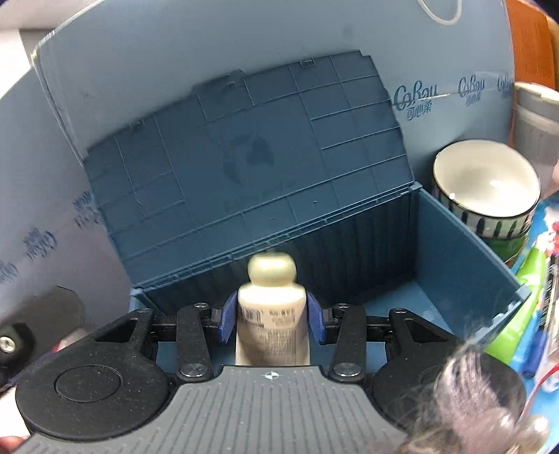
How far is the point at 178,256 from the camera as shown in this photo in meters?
0.138

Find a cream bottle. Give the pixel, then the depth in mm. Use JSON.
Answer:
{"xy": [271, 314], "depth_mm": 111}

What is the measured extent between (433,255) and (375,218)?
0.056 metres

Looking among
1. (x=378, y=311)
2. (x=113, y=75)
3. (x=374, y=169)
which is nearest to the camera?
(x=113, y=75)

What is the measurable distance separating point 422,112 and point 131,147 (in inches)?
7.70

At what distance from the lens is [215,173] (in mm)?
131

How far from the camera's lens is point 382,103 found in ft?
0.425

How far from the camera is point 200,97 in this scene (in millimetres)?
120

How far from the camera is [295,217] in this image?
5.52 inches

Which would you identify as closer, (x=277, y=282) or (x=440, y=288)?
(x=277, y=282)

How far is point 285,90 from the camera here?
125 mm

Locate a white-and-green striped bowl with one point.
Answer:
(486, 189)

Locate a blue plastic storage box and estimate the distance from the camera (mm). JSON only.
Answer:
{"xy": [465, 251], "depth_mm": 120}

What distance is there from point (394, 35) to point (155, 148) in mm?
163

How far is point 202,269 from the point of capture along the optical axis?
14.1 cm

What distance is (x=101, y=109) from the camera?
10.7 centimetres

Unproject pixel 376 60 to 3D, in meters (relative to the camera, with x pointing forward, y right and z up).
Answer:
(0.126, 0.067, 0.106)

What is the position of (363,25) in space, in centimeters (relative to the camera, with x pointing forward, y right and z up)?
(11.1, 5.6, 12.3)

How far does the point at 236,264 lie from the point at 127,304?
159 mm

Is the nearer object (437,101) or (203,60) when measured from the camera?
(203,60)
